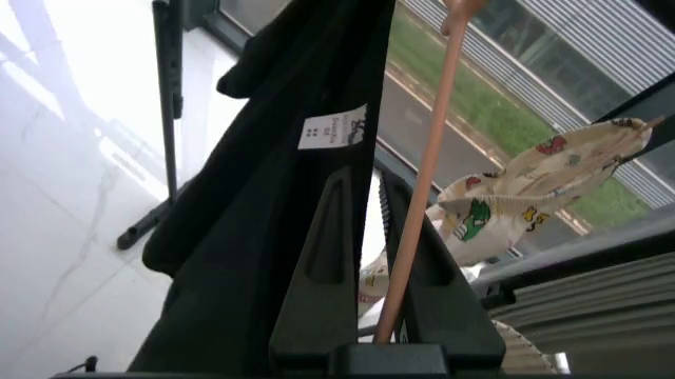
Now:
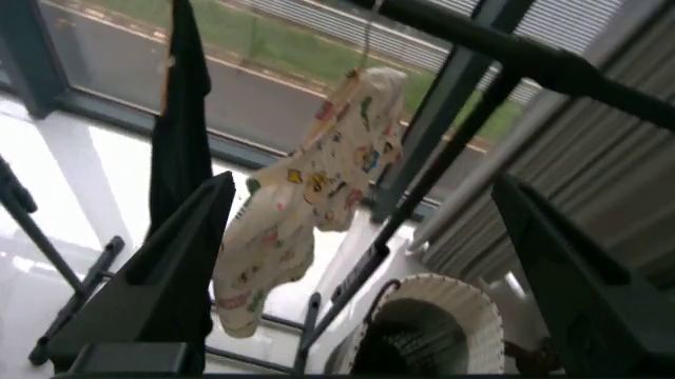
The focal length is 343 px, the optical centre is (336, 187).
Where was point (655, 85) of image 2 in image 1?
out of view
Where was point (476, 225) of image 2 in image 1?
[558, 293]
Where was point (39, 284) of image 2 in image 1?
[141, 179]
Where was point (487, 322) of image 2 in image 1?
out of view
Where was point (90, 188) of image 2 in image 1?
[206, 110]
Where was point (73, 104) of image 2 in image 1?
[215, 26]
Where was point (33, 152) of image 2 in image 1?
hidden
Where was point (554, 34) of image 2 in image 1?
out of view
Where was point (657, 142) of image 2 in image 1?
out of view
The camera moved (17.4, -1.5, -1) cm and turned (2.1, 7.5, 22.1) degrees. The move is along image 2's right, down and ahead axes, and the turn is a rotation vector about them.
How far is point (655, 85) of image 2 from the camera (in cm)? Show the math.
Same point in image 1: out of view, so can't triangulate
Depth by eye ≈ 76.4 cm
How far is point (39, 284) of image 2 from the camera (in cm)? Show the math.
Same point in image 1: (141, 179)
Lens distortion: too large to triangulate
Depth by eye ≈ 100.5 cm
